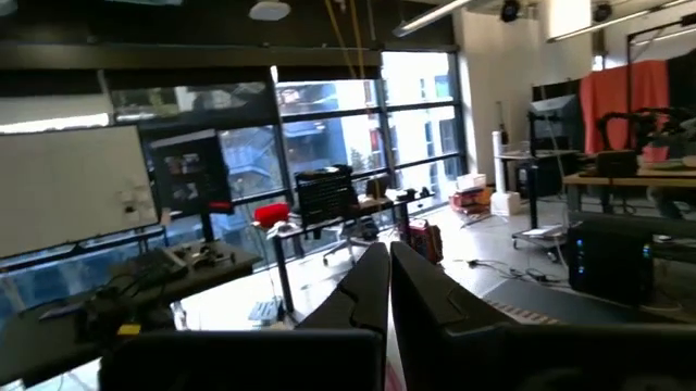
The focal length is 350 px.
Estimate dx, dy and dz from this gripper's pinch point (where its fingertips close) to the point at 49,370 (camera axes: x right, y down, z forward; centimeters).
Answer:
(-84.5, 45.8, 84.3)

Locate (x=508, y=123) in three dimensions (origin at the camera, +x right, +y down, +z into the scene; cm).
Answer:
(233.0, -111.0, 535.2)

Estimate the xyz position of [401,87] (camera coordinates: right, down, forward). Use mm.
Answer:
(661, -1547, 5011)

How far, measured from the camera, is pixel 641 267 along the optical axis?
2.361 meters

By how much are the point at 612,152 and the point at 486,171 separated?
2.831 m

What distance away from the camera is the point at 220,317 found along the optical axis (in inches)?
118.63

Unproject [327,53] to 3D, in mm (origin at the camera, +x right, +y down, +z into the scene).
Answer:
(-336, -1738, 4291)

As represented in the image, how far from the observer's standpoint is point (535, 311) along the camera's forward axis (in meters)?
2.479

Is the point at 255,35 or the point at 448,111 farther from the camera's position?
the point at 448,111

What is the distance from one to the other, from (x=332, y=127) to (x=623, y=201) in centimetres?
313.4

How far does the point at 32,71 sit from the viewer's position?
9.534 ft

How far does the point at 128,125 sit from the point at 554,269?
152.88 inches

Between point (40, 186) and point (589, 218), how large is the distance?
4285 millimetres

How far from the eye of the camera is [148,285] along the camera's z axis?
117.1 centimetres

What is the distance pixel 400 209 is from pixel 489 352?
3511 mm

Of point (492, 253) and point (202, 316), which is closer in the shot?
point (202, 316)

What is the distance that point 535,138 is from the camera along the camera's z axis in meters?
3.336

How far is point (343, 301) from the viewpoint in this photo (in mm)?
67

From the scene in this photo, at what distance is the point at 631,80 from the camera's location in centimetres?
319.1

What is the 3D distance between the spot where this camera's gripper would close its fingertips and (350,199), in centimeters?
272.6

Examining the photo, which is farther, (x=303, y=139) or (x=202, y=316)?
(x=303, y=139)

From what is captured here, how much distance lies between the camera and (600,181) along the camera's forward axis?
8.227 feet

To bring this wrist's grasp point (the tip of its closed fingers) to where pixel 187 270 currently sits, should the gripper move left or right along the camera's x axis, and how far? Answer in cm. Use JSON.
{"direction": "left", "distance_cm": 61.0}

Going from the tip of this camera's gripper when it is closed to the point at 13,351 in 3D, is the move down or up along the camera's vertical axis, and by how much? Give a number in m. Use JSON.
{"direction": "down", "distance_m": 0.444}

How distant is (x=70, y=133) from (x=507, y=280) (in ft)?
12.574

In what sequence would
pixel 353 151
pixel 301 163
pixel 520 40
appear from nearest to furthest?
pixel 301 163 → pixel 353 151 → pixel 520 40

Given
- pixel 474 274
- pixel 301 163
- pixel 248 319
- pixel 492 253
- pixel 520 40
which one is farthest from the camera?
pixel 520 40
